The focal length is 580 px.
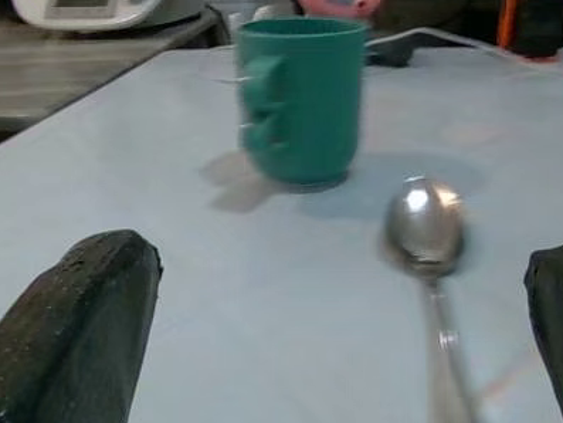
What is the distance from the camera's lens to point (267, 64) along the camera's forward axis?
0.999 ft

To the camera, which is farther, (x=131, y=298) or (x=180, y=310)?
(x=180, y=310)

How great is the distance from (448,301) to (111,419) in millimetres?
188

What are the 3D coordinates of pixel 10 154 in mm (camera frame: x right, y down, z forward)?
(-205, -43, 438)

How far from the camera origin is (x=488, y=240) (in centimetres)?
28.7

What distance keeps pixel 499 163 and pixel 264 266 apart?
19.8cm

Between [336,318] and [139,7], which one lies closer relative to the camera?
[336,318]

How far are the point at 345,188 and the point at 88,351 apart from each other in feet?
0.96

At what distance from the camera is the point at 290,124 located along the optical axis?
1.054 ft

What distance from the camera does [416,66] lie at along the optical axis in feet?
2.23

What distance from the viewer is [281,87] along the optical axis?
12.24 inches

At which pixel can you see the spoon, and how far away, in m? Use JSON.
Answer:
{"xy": [440, 325], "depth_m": 0.227}

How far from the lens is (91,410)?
7.1 cm

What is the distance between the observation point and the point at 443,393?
0.19 metres

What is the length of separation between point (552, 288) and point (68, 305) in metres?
0.07

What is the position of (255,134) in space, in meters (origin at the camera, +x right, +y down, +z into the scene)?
(-0.015, -0.044, 0.328)

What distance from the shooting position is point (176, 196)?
351 mm

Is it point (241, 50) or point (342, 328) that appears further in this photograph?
point (241, 50)
